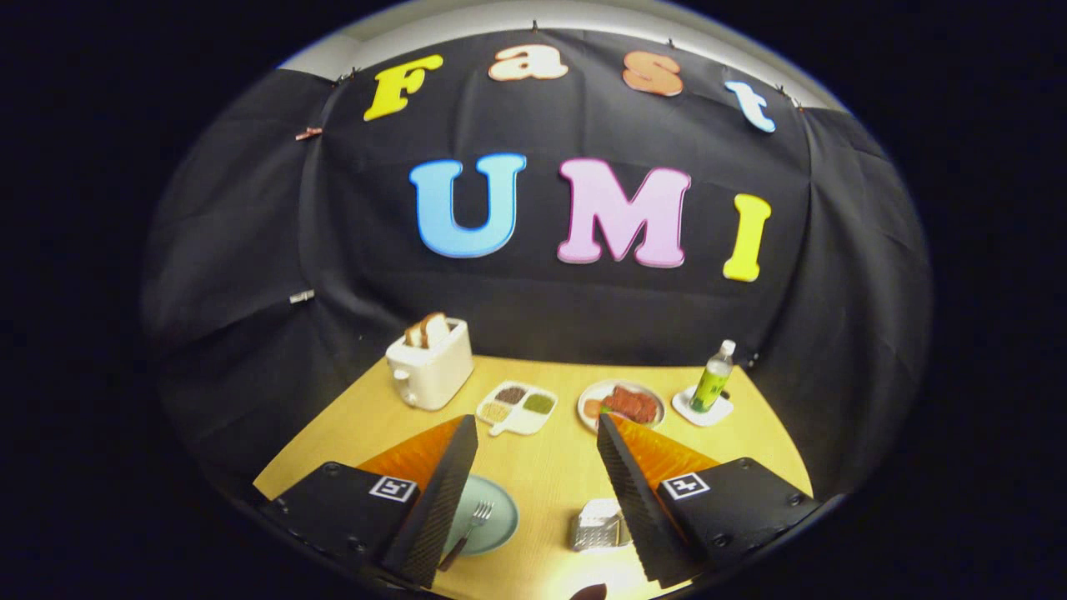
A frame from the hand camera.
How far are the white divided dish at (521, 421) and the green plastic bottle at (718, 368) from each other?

0.43 m

